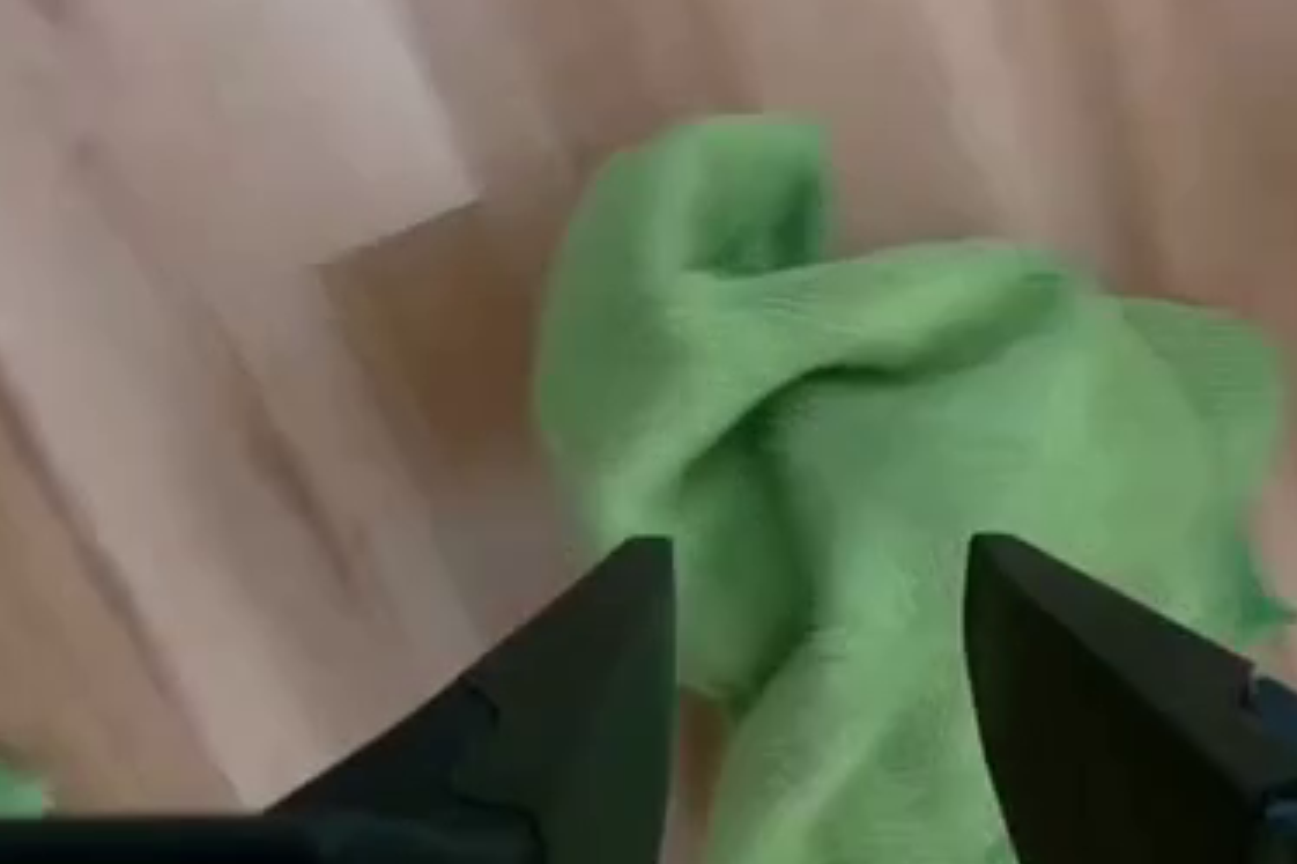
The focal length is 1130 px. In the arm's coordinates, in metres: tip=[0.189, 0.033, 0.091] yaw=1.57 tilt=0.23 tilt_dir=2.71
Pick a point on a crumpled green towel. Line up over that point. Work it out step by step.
Crumpled green towel: at (882, 442)
Where the gripper would land: (765, 461)
Error right in the picture ≈ 0.017 m
Error up in the picture ≈ 0.003 m
Picture right, in the arm's axes = (cos(yaw), sin(yaw)) = (cos(1.57), sin(1.57)) = (0.001, 1.000)
Picture up, in the arm's axes = (-sin(yaw), cos(yaw)) = (-1.000, 0.001)
Move = error right × picture right + error up × picture up = 0.017 × (0.001, 1.000) + 0.003 × (-1.000, 0.001) = (-0.003, 0.017) m
Goal = tip + move = (0.189, 0.033) + (-0.003, 0.017) = (0.186, 0.050) m
Distance to move = √((-0.003)² + 0.017²) = 0.017 m
Lined up already (within 0.02 m)? 0.017 < 0.02, so yes
